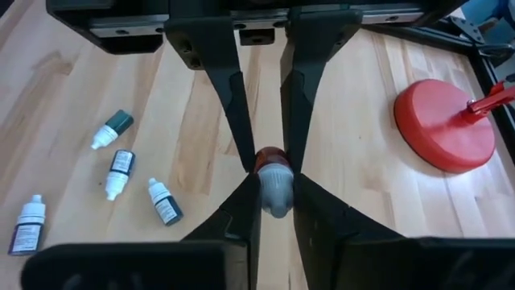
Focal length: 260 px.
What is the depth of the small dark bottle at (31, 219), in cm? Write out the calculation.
Physical size ≈ 4.8 cm
Opposite edges: (22, 254), (38, 195)
Size in pixels = √((38 - 22)² + (254 - 195)²) = 61 px
Depth = focal length × physical size / size in pixels = 260 × 4.8 / 61 = 20.5 cm
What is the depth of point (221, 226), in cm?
6.5
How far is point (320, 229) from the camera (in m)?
0.074
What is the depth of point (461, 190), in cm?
35.1
